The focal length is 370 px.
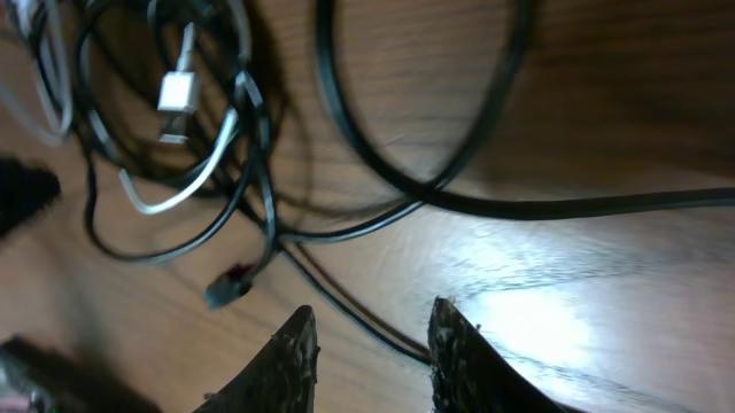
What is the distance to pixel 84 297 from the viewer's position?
317 mm

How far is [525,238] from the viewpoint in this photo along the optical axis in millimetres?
121

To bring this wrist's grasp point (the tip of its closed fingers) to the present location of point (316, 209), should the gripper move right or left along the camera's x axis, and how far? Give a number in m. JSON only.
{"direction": "left", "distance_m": 0.020}

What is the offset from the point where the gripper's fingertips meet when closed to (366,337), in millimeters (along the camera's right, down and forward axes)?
(1, 25, 73)

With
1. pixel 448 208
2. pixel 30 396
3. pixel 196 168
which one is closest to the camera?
pixel 448 208

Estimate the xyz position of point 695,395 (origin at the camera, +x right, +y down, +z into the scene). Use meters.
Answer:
(0.098, 0.056, 0.110)

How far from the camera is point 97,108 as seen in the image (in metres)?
0.22

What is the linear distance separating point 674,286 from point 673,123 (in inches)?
1.81

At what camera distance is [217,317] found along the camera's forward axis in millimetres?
223

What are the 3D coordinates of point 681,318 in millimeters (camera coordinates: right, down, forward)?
(91, 33, 106)

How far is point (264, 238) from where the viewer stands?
18.1 cm

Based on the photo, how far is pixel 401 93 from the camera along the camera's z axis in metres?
0.13

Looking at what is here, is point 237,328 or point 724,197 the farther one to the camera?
point 237,328

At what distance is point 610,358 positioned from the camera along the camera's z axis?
0.389ft

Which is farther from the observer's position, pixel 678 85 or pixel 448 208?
pixel 448 208

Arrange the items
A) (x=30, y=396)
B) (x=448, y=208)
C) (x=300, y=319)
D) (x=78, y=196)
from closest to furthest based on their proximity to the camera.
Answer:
(x=300, y=319)
(x=448, y=208)
(x=78, y=196)
(x=30, y=396)

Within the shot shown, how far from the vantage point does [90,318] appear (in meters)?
0.32

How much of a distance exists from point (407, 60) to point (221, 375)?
224 millimetres

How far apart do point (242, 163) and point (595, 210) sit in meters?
0.14

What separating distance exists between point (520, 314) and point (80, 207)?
301 mm

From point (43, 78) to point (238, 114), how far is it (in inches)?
7.32

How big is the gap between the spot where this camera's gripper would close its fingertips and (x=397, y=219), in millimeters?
57

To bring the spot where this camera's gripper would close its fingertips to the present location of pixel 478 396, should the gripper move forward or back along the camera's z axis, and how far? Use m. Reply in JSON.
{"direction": "back", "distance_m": 0.035}

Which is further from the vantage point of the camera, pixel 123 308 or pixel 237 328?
pixel 123 308

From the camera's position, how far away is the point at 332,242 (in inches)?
6.39

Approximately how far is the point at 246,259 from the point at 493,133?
0.14m

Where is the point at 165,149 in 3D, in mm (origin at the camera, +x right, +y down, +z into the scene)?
(-108, -30, 202)
